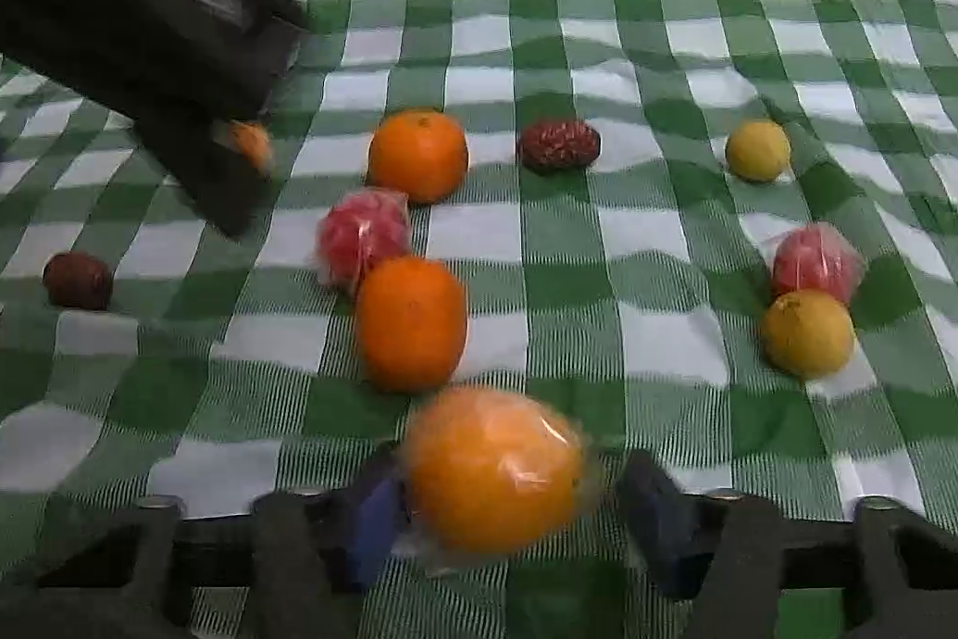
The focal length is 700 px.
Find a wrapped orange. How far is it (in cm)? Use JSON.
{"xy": [492, 471], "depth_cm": 13.4}
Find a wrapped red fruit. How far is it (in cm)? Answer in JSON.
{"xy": [363, 235], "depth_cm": 20.7}
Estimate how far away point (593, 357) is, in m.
0.188
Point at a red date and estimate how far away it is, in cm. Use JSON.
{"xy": [559, 144], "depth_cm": 26.3}
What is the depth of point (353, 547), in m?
0.086
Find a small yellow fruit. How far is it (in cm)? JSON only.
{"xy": [758, 149], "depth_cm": 26.3}
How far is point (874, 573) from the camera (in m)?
0.069
